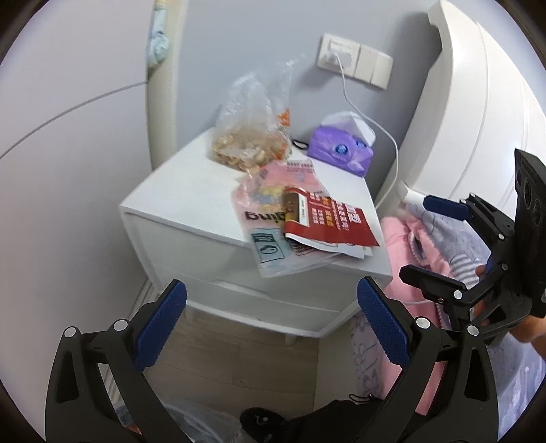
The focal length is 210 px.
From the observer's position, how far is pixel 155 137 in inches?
18.71

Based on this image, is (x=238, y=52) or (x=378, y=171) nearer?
(x=238, y=52)

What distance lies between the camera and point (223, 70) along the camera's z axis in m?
0.391

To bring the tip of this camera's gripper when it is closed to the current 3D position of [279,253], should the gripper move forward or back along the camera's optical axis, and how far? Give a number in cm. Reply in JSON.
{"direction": "forward", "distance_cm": 9.1}

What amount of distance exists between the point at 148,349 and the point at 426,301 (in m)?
0.346

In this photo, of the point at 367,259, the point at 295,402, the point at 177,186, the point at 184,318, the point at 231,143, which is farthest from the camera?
the point at 184,318

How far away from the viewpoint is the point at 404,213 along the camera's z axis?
36.4cm

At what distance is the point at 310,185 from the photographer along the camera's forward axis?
330mm

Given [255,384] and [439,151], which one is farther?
[255,384]

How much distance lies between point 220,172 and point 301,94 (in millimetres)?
276

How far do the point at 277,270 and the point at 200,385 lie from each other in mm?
565

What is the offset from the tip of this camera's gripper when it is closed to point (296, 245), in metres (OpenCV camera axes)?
(0.028, -0.008, 0.106)

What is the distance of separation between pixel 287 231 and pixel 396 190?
1.006ft

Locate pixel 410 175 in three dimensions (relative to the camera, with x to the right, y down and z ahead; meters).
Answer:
(0.284, -0.096, 0.359)

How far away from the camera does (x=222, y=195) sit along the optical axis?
287 mm

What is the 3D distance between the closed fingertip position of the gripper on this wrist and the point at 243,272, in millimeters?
163

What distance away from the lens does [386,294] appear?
28.8 centimetres

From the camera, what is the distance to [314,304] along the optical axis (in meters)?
0.324

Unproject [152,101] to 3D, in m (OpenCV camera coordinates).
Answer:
(-0.307, -0.309, 0.410)

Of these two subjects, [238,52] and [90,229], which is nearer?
[90,229]

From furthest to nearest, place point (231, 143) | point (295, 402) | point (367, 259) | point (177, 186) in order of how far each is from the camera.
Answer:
point (295, 402) → point (231, 143) → point (177, 186) → point (367, 259)

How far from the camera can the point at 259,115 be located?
32.6cm

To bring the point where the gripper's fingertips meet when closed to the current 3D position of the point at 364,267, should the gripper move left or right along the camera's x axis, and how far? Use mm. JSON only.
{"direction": "right", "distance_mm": 112}

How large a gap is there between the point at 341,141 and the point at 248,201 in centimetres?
24.4

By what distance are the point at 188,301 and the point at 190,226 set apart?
10.23 inches

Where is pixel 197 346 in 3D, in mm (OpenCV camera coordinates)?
(-241, 402, 564)

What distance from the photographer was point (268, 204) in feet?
0.934
